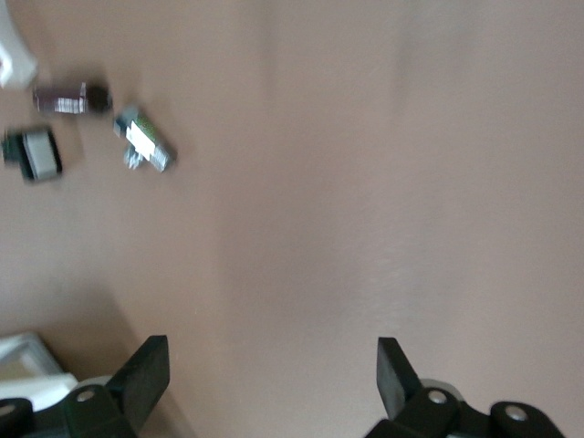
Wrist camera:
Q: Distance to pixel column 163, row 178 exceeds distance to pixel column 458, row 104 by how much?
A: Around 3.6 inches, I think.
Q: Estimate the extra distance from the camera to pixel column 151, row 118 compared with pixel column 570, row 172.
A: Estimated 2.9 inches.
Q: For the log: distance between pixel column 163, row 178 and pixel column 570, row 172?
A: Straight line: 13.1 inches.
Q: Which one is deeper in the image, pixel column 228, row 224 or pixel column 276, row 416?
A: It's pixel column 276, row 416.
